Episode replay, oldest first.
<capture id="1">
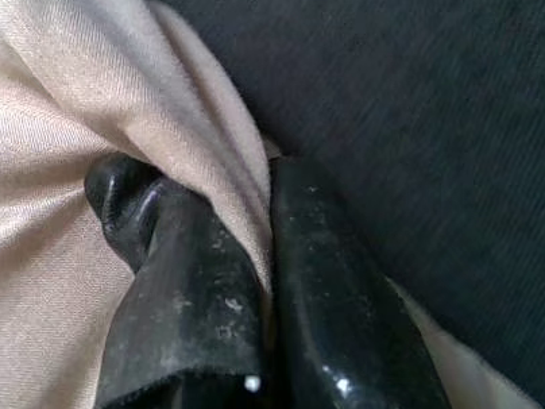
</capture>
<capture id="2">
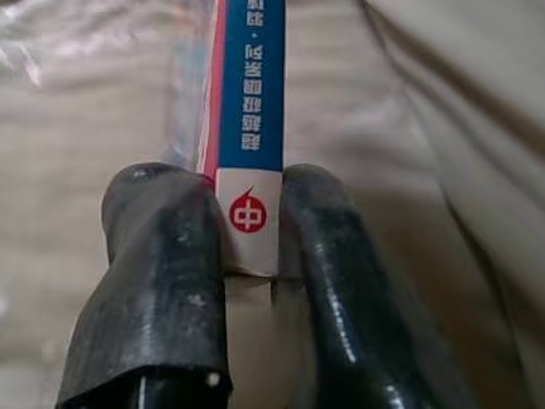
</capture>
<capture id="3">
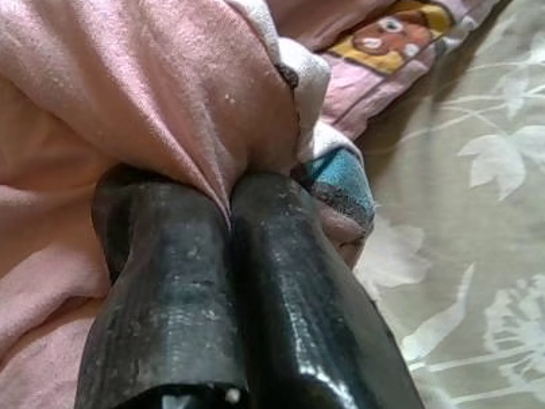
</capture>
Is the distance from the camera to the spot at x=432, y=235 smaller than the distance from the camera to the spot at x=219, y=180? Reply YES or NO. NO
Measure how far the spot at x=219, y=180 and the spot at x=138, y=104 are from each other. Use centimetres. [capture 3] Approximately 1.7 centimetres.
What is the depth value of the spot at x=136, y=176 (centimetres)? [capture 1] It's 7.6 centimetres away.
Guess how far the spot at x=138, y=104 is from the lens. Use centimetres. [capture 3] Close to 8.1 centimetres.
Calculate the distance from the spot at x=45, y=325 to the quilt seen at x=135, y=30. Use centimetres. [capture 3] Close to 6.3 centimetres.
